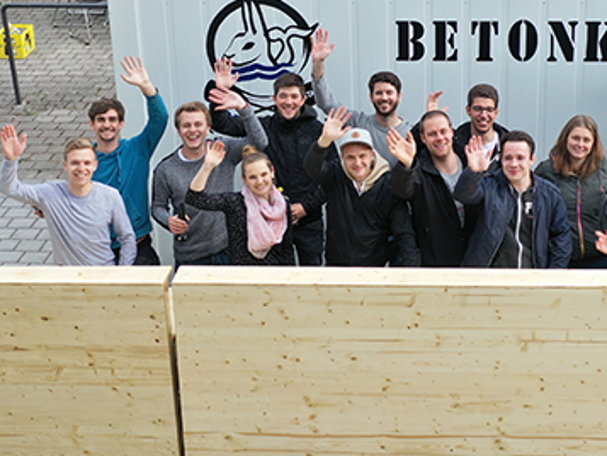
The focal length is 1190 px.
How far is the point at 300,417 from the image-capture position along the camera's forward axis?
5.89m

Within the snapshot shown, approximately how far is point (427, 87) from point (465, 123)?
1.88 ft

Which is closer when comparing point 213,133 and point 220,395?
point 220,395

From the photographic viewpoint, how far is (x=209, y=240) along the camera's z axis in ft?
22.8

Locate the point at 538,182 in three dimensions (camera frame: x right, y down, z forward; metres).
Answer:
(1.24, -0.24, 6.23)

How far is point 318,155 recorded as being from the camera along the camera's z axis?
256 inches

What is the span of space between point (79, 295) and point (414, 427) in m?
1.73

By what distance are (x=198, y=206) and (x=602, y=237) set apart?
2.25 metres

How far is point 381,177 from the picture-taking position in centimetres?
644

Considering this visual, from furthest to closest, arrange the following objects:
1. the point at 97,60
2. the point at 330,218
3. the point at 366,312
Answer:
the point at 97,60 → the point at 330,218 → the point at 366,312

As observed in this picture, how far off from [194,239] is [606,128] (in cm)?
266

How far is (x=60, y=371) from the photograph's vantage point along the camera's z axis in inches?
237

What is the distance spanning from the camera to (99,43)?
576 inches

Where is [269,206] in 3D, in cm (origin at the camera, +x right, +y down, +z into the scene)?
(-18, -12, 658)

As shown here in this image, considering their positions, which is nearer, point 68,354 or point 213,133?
point 68,354

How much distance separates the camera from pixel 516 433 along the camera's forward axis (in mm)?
5743

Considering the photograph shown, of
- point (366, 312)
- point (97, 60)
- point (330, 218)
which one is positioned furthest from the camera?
point (97, 60)

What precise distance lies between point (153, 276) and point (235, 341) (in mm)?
499

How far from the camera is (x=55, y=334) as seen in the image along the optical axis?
19.4ft

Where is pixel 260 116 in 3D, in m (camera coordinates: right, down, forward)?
(-0.26, -0.71, 7.63)

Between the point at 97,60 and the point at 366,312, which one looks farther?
the point at 97,60

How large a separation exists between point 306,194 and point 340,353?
156 cm

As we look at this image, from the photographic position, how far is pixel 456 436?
580 centimetres
